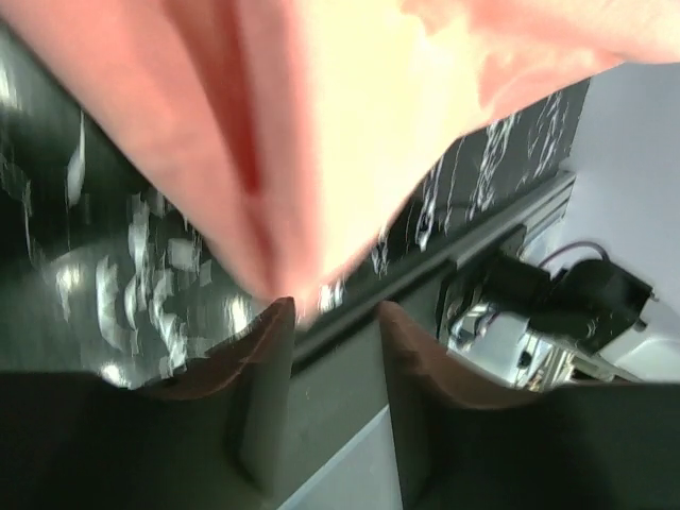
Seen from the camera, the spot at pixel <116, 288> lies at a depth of 16.5 cm.
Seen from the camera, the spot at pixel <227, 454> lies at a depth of 7.7 cm.
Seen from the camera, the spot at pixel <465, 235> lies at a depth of 41.1 cm.
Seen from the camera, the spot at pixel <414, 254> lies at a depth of 34.6 cm.
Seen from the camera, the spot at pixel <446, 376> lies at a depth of 8.1 cm.
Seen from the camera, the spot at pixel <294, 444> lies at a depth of 30.2 cm.
